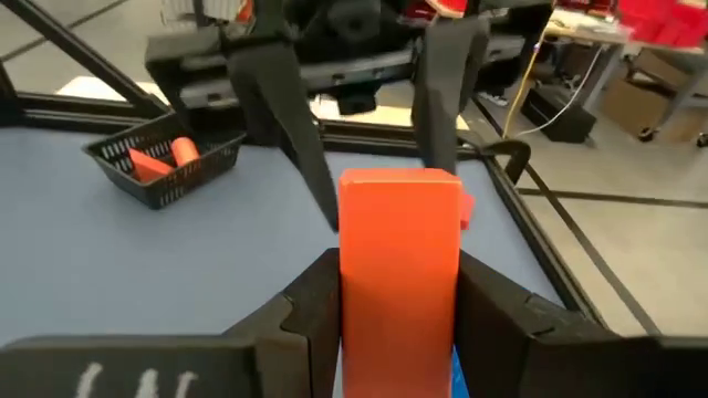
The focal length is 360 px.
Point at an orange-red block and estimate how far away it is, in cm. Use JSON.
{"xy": [399, 202], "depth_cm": 8.2}
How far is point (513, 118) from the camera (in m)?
2.825
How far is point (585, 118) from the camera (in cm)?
255.6
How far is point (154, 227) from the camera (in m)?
0.396
